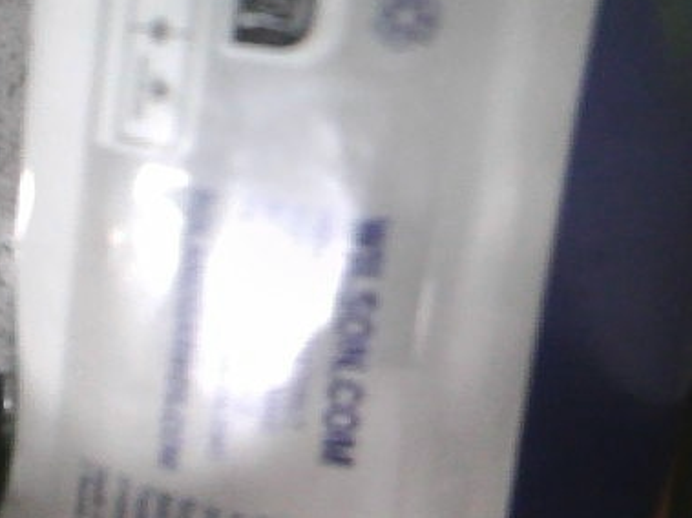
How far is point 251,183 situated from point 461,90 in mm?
17

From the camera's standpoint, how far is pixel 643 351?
0.077 m

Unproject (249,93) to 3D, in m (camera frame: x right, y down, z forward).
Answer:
(-0.007, -0.013, 0.067)

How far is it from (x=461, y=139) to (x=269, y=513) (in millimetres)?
33

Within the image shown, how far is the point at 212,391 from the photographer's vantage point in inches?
2.85

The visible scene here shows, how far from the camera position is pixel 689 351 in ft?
0.277

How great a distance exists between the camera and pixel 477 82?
0.066 metres

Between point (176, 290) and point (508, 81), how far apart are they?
3.0 cm

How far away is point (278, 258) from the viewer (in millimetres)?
69

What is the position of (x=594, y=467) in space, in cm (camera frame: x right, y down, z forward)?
(2.1, 1.7, 7.8)

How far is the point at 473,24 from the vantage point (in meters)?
0.065

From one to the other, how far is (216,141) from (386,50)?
0.015 m

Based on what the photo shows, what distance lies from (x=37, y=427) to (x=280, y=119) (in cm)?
3.6

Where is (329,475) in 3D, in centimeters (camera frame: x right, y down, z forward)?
(-0.1, 1.7, 7.3)

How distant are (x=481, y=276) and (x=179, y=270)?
23 mm

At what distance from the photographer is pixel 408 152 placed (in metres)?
0.067

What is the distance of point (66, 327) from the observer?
76mm

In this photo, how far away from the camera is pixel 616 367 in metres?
0.076
